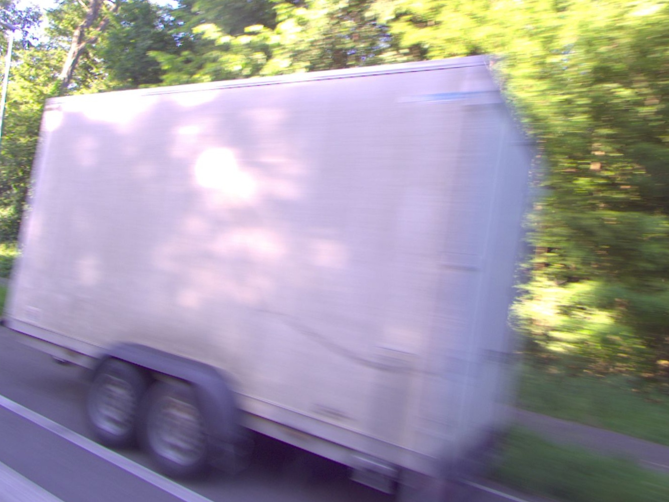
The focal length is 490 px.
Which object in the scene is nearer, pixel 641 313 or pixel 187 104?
pixel 187 104

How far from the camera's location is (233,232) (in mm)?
3651

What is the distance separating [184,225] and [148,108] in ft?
3.80

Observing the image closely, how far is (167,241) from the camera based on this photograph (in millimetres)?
4006

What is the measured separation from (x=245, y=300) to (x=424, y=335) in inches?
53.3

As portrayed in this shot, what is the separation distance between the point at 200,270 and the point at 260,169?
869mm

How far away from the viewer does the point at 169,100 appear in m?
4.27

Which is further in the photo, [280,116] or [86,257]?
[86,257]

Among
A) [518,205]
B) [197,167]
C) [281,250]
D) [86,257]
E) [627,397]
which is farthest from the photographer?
[627,397]

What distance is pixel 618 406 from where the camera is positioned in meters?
7.27

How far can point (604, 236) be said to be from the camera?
8.02 metres

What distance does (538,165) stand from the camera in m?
4.14

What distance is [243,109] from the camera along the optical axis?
3787mm

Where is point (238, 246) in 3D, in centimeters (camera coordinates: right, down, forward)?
(-70, -3, 360)

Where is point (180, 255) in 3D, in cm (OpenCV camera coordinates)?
(-120, 3, 389)

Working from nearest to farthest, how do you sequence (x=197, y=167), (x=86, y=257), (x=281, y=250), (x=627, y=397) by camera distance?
(x=281, y=250) < (x=197, y=167) < (x=86, y=257) < (x=627, y=397)

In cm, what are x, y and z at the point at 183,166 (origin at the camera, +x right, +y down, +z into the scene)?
(-122, -66, 404)

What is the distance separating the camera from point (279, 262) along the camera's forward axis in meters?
3.39

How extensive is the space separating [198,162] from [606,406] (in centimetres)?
709

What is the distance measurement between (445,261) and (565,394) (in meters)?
6.49

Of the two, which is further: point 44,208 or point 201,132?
point 44,208

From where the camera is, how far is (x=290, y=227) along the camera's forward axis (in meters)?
3.39

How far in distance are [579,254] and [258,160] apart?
22.1 ft
